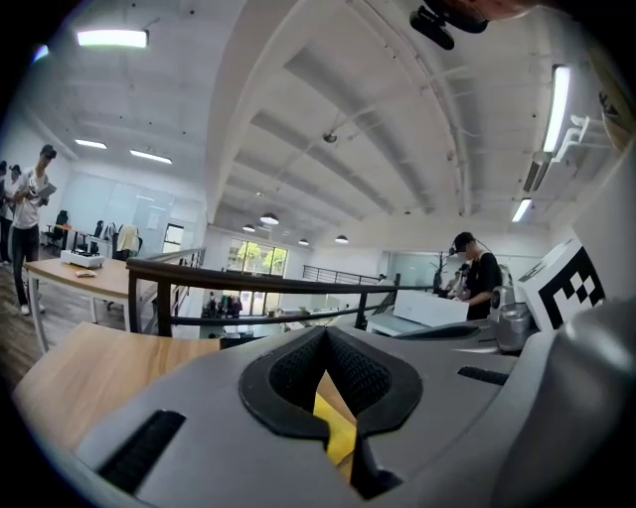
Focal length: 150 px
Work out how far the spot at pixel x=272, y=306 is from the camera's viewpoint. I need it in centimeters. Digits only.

655.4

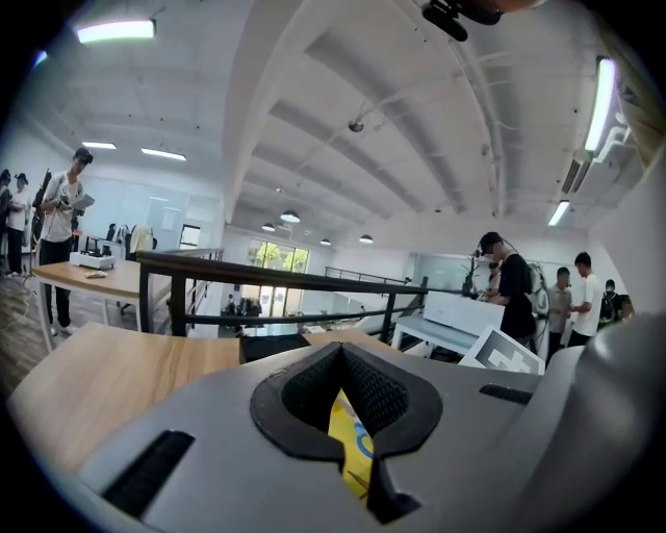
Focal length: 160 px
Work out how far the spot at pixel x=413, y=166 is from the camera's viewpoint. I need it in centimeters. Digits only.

306.4

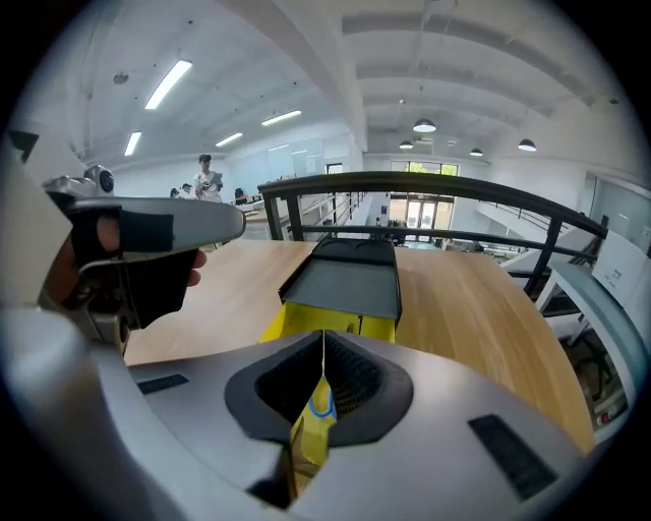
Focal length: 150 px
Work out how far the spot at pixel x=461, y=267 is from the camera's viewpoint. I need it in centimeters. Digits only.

38.1

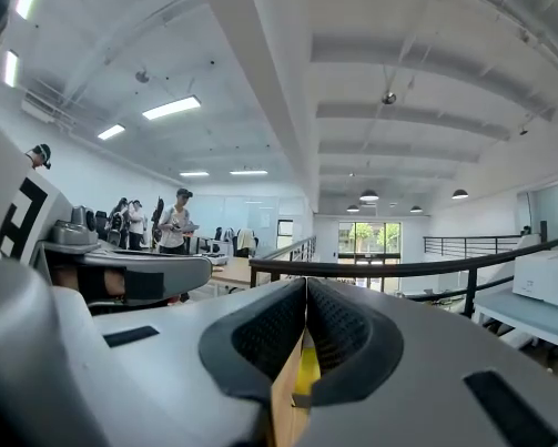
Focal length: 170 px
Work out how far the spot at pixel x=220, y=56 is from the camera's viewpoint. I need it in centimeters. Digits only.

174.5

